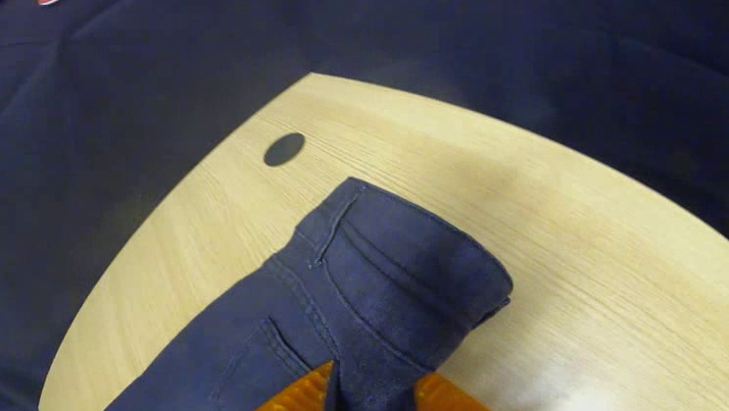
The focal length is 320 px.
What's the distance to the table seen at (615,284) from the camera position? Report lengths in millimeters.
approx. 152 millimeters
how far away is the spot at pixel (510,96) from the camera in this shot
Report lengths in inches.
approx. 23.7 inches
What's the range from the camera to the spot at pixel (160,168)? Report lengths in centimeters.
approx. 36.8 centimeters
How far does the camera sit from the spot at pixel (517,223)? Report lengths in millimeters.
approx. 207 millimeters
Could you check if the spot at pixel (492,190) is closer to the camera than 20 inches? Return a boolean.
true
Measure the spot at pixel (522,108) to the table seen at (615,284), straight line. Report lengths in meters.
approx. 0.596 meters
